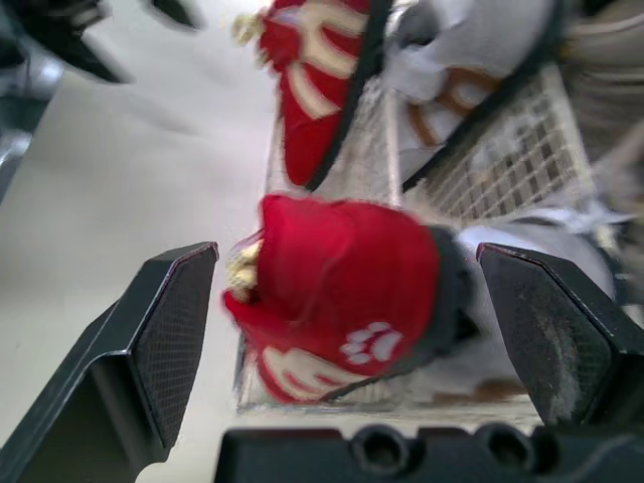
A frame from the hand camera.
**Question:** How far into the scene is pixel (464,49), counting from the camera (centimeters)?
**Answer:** 18.3

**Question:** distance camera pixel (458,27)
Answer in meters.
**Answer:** 0.177

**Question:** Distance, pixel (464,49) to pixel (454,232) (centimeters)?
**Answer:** 10.4

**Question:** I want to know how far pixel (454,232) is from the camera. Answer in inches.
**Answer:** 5.2

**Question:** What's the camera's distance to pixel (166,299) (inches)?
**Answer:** 2.7

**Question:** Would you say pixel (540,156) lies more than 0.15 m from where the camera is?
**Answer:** yes

